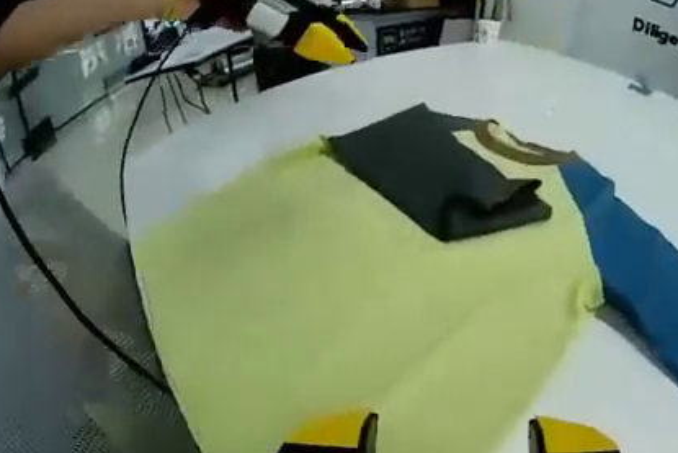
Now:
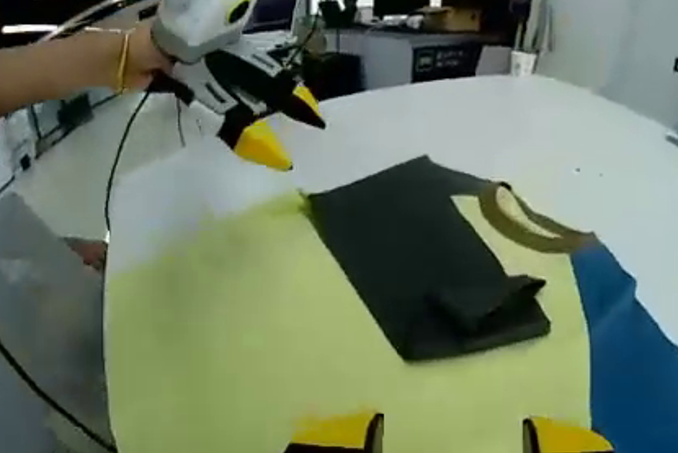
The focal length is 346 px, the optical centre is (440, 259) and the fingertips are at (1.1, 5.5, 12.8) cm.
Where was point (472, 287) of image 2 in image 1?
[480, 187]
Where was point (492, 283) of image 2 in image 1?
[496, 185]
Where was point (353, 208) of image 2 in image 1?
[370, 143]
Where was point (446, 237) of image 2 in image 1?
[452, 158]
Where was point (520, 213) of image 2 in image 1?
[511, 141]
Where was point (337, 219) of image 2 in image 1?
[356, 153]
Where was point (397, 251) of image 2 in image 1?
[414, 170]
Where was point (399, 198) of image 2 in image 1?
[407, 134]
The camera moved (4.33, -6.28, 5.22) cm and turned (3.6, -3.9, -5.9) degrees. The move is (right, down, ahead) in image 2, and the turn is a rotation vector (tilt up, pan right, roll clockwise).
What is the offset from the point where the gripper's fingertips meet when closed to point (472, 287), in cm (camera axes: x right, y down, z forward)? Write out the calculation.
In image 1: (480, 187)
Lens distortion: small
With the camera's turn undone = (480, 187) rotated by (-3.6, 3.9, 5.9) degrees = (510, 214)
Disparity in y = 214 - 287 = -73 px
Pixels from centre = 214 - 259 = -45 px
Depth = (focal length * move down - pixels from centre * move ahead) / disparity = (346 * (-6.28) - (-45) * 5.22) / (-73) = (-2172.88 - (-234.9)) / (-73) = -1937.98 / (-73) = 26.5 cm
Right of the camera = (x - centre x) * depth / focal length = (472 - 440) * 26.5 / 346 = 2.5 cm
Down from the camera = (y - centre y) * depth / focal length = (287 - 259) * 26.5 / 346 = 2.1 cm
Offset = (right, down, depth) - fingertips = (2.5, 2.1, 26.5) - (1.1, 5.5, 12.8) = (1.4, -3.4, 13.7) cm
Would the fingertips close on that exact spot? no
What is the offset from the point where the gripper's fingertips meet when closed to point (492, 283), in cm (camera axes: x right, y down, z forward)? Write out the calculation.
In image 1: (496, 185)
Lens distortion: small
With the camera's turn undone = (496, 185) rotated by (-3.6, 3.9, 5.9) degrees = (526, 214)
Disparity in y = 214 - 283 = -69 px
Pixels from centre = 214 - 259 = -45 px
Depth = (focal length * move down - pixels from centre * move ahead) / disparity = (346 * (-6.28) - (-45) * 5.22) / (-69) = (-2172.88 - (-234.9)) / (-69) = -1937.98 / (-69) = 28.1 cm
Right of the camera = (x - centre x) * depth / focal length = (492 - 440) * 28.1 / 346 = 4.2 cm
Down from the camera = (y - centre y) * depth / focal length = (283 - 259) * 28.1 / 346 = 1.9 cm
Offset = (right, down, depth) - fingertips = (4.2, 1.9, 28.1) - (1.1, 5.5, 12.8) = (3.1, -3.6, 15.3) cm
Would the fingertips close on that exact spot? no
